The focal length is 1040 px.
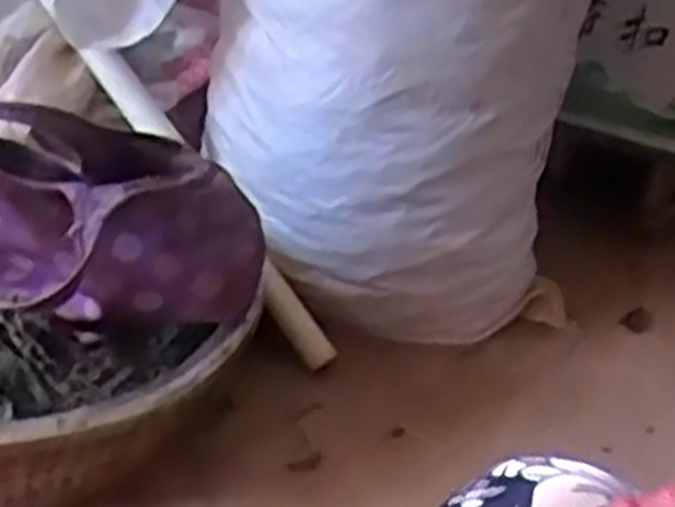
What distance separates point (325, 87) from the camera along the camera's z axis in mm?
972

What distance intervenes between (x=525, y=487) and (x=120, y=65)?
85.3 centimetres

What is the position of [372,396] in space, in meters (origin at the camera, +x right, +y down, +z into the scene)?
(0.036, 0.146, 1.059)

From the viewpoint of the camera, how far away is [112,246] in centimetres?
83.5

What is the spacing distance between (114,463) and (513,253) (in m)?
0.50

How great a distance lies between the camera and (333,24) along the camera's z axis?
94.0cm

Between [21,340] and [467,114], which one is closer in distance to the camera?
[21,340]

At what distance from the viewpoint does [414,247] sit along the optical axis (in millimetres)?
1056

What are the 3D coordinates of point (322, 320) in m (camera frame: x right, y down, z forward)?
(-0.016, 0.071, 1.111)

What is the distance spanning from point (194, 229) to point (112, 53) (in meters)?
0.32

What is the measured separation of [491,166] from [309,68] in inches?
8.17

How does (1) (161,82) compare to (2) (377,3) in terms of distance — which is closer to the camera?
(2) (377,3)

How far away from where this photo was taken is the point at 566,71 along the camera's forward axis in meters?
1.18

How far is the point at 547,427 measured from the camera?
1.08 m

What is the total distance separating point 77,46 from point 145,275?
0.35 m

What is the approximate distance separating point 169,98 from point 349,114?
24.9 centimetres

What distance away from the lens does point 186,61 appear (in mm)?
1190

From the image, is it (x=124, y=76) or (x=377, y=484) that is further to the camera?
(x=124, y=76)

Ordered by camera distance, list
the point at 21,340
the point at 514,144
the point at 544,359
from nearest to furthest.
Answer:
the point at 21,340 < the point at 514,144 < the point at 544,359

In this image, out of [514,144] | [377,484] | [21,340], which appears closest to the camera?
[21,340]

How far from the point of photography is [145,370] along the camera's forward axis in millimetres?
905

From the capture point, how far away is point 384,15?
0.92m

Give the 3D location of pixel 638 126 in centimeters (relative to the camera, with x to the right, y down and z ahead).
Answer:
(38.3, -16.2, 130.4)
